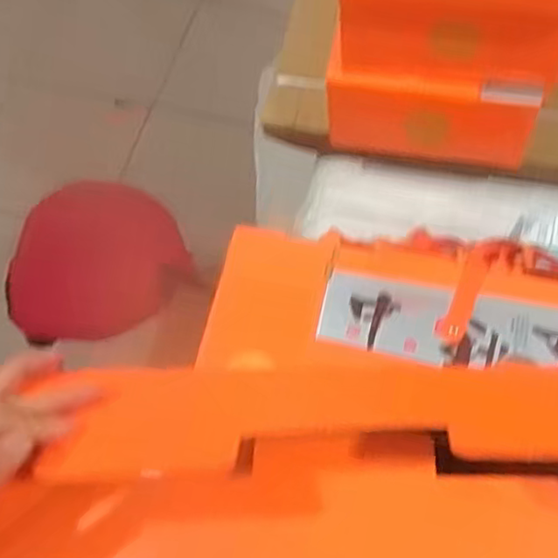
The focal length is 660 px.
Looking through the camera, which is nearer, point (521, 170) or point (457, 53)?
point (457, 53)

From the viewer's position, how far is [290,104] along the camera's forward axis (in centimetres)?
89.5

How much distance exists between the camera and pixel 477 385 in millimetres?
382

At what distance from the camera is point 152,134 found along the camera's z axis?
1820 millimetres

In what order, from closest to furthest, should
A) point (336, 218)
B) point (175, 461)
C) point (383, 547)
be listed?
point (383, 547) → point (175, 461) → point (336, 218)

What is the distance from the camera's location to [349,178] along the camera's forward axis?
0.901m

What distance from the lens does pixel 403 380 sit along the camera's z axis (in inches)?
15.60

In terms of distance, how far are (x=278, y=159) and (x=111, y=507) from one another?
0.944 metres

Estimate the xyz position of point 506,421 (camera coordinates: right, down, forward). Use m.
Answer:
(0.132, 0.083, 0.368)

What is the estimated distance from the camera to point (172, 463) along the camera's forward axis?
0.379m

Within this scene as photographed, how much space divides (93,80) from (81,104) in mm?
86

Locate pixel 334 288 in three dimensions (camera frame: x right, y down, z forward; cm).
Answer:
(6.2, 1.0, 71.3)

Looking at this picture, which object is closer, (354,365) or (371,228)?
(354,365)

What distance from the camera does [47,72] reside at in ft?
7.058

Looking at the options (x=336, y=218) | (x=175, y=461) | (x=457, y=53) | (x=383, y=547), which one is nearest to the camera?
(x=383, y=547)

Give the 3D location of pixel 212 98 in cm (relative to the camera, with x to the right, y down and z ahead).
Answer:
(-17.9, -49.6, 185.5)

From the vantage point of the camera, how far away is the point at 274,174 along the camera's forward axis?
1.261m

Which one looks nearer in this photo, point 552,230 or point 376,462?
point 376,462

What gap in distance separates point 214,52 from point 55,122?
55.7 cm

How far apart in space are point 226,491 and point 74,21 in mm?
2124

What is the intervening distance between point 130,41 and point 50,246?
46.57 inches

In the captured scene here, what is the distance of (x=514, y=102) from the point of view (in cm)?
71.9

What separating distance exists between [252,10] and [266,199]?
0.935m
